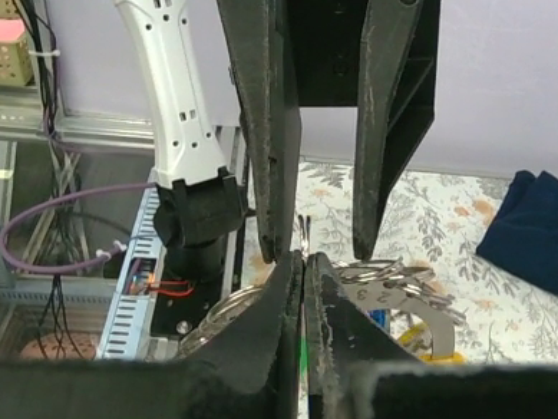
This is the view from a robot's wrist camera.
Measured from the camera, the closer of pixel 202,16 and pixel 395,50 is pixel 395,50.
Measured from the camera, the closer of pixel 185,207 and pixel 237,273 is pixel 185,207.
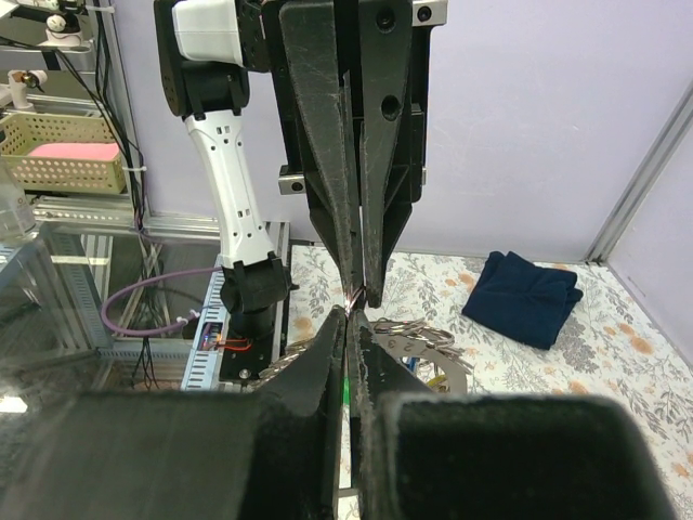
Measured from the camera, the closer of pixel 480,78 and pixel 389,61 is pixel 389,61.
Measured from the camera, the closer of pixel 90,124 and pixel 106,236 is pixel 106,236.
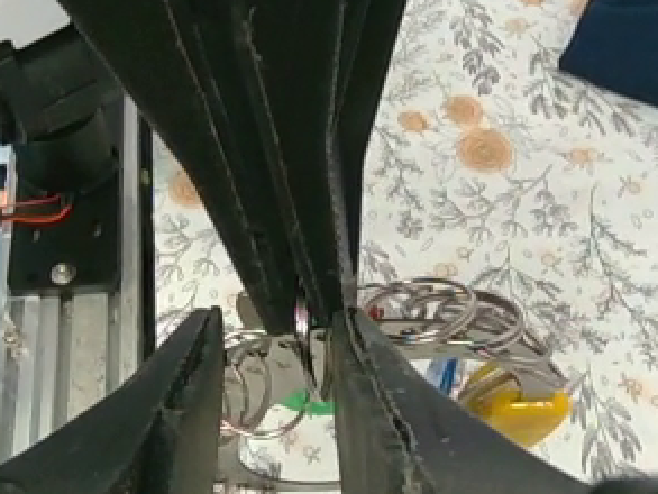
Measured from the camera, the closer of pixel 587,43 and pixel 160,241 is pixel 160,241.
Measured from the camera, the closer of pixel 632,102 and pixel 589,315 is pixel 589,315.
